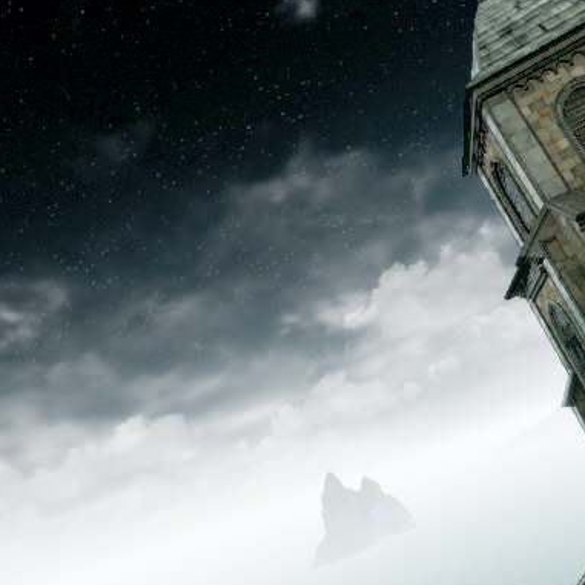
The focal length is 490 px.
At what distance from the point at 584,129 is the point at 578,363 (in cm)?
787

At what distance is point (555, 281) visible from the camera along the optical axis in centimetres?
1729

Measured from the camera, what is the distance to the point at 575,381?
757 inches

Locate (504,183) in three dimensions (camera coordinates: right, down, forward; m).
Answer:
(8.09, -3.92, 21.06)

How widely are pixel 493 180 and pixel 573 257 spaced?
5954mm

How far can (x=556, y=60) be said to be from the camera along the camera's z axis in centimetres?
1883

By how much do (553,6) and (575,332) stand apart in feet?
38.6

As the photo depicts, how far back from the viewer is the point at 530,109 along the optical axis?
1865 cm

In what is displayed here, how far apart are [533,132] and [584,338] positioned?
7.06 meters

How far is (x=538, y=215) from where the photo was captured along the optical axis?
57.0 feet

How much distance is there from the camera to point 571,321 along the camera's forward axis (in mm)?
17352

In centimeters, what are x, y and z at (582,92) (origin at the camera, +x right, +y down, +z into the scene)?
(931, -620, 1835)

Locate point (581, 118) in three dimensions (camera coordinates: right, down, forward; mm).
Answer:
(9200, -5316, 18089)

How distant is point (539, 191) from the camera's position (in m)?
17.7

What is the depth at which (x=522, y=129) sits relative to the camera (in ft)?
60.8

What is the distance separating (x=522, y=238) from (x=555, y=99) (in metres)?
5.26

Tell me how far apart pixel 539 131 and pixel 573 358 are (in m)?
8.00

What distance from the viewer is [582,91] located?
18.4 m
